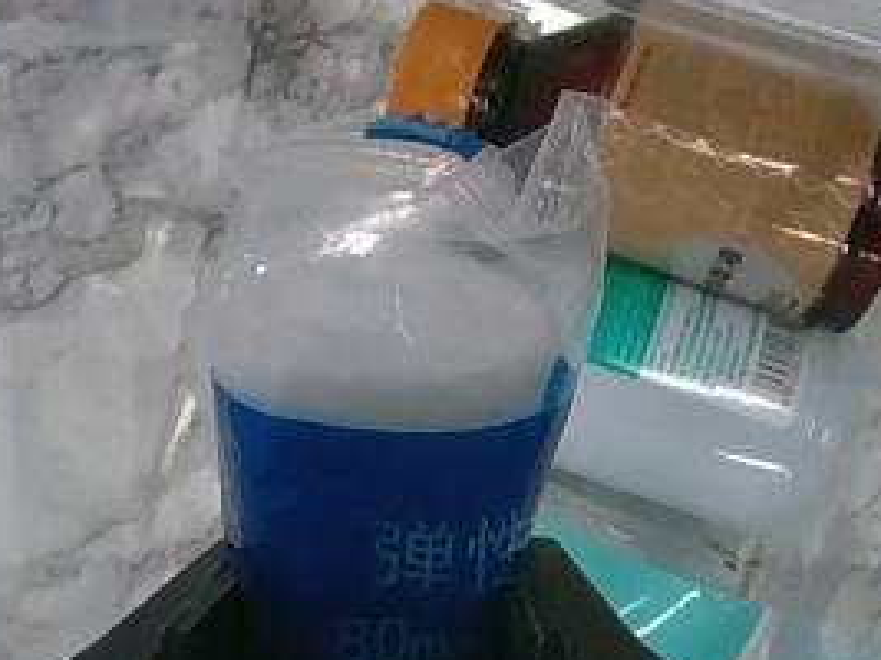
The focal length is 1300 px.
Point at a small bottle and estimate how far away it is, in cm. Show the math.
Pixel: (763, 176)
Opposite edges: (618, 252), (688, 39)
Size in the image = √((688 - 618)² + (252 - 39)²) = 224 px
Physical size ≈ 4.1 cm
Depth = focal length × physical size / size in the image = 1300 × 4.1 / 224 = 23.8 cm
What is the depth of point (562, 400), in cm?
12.7
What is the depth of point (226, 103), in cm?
29.0
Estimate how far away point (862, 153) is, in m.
0.228
